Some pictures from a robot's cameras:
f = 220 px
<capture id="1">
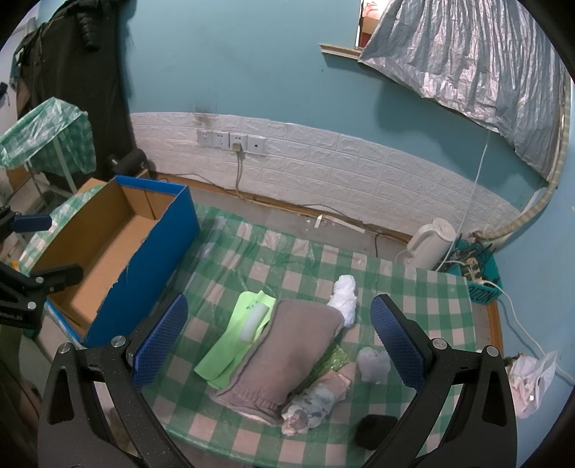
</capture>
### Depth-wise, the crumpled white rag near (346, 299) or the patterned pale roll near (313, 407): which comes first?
the patterned pale roll

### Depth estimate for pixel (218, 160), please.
0.990 m

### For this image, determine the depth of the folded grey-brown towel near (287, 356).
0.240 m

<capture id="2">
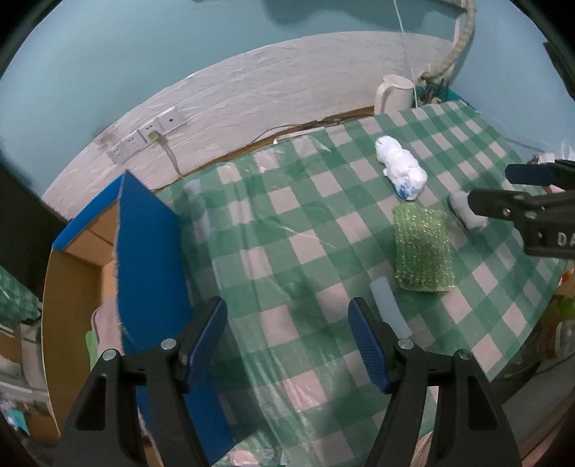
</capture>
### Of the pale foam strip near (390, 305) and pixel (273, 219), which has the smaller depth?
the pale foam strip near (390, 305)

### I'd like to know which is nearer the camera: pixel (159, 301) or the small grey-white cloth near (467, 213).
pixel (159, 301)

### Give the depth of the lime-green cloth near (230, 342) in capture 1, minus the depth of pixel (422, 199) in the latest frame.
0.044 m

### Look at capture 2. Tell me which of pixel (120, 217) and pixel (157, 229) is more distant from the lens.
pixel (157, 229)

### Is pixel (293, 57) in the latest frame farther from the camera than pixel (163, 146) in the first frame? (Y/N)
N

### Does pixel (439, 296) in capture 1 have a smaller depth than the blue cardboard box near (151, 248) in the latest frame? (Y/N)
N

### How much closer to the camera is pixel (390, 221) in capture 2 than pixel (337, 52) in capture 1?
0.269 m

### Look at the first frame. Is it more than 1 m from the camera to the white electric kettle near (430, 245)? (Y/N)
N

